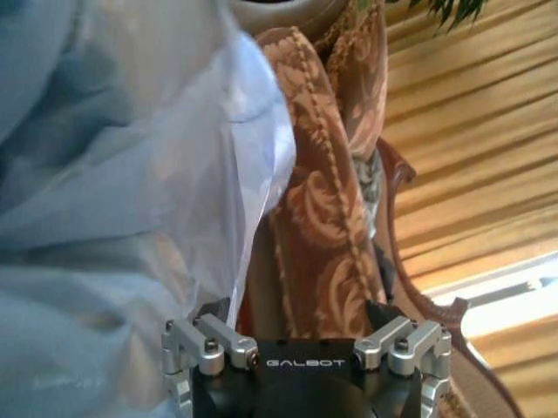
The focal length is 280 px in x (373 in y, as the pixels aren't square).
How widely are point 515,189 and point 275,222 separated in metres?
2.11

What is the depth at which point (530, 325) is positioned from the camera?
6.048ft

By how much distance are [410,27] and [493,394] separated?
203.1 centimetres

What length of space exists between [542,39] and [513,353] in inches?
67.89

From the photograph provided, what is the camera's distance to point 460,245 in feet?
6.38

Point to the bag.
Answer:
(113,174)

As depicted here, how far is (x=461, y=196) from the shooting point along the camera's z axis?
6.574 ft

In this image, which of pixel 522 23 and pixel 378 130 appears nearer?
pixel 378 130

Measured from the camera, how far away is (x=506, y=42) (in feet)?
7.00

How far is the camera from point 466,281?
1930mm

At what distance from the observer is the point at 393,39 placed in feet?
7.55

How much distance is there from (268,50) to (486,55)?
7.345ft

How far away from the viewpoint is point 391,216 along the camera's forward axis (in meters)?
1.53

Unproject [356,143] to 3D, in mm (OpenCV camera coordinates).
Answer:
(269, -194, 1027)

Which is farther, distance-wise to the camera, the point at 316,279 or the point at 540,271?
the point at 540,271

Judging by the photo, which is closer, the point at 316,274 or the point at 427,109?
the point at 316,274

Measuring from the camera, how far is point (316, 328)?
0.56 m

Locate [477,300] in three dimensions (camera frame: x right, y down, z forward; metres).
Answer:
(1.335, 0.443, 1.920)
